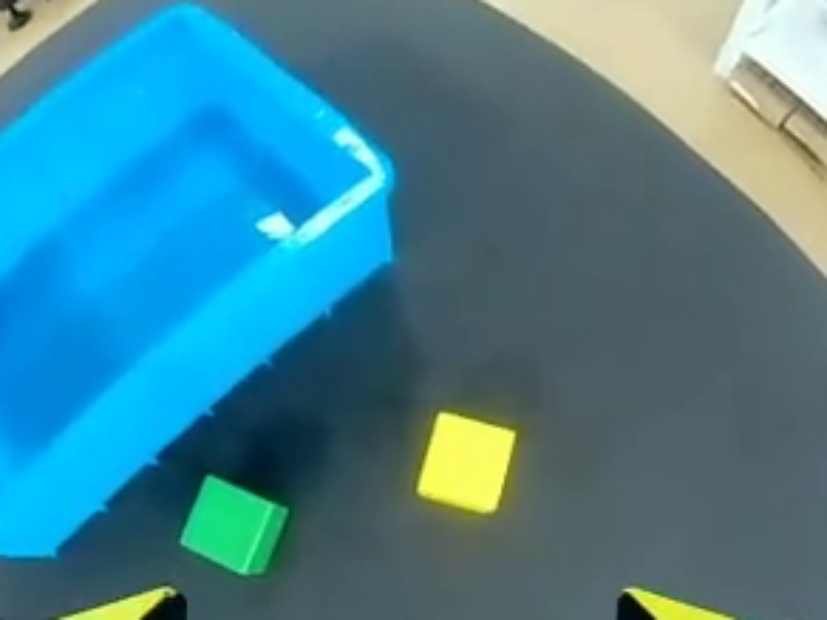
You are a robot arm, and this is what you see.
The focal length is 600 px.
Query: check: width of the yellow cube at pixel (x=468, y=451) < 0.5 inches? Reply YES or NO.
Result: NO
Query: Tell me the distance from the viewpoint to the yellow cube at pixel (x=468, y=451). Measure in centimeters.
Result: 21.6 centimeters
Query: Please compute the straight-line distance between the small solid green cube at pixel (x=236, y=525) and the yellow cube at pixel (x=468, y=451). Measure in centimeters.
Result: 9.1 centimeters
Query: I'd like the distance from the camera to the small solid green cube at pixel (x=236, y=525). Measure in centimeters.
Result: 21.5 centimeters
